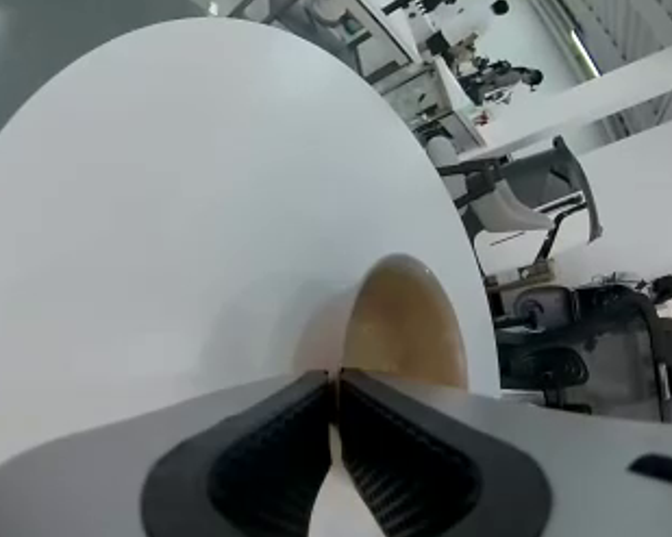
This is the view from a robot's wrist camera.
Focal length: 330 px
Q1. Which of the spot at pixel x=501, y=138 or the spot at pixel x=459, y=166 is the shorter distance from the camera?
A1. The spot at pixel x=459, y=166

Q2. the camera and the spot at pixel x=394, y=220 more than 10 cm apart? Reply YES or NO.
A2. YES

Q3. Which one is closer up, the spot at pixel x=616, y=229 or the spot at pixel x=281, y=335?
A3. The spot at pixel x=281, y=335

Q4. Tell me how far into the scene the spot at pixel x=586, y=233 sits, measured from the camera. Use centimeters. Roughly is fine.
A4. 174 cm

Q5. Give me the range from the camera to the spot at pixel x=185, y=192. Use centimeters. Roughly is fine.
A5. 13 cm

